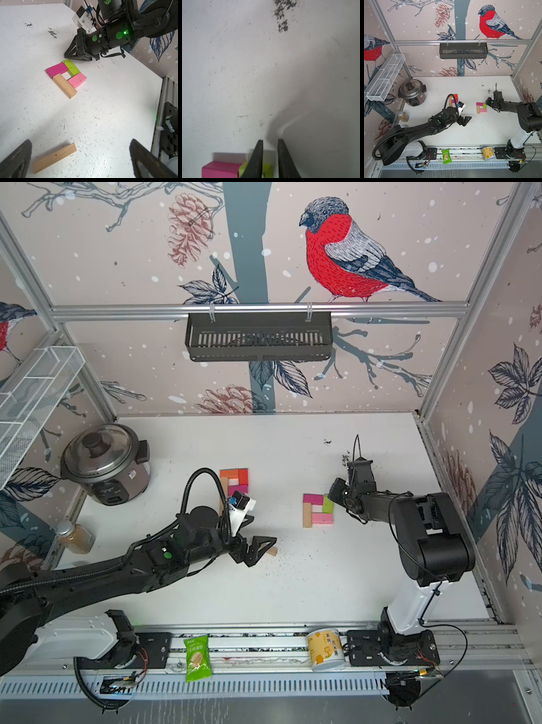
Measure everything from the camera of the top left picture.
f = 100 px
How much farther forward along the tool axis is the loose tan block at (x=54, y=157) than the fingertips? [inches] 1.6 inches from the fingertips.
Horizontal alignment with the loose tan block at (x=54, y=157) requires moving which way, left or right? Left.
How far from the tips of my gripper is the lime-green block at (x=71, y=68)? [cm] The lime-green block at (x=71, y=68) is 25.1 centimetres away.
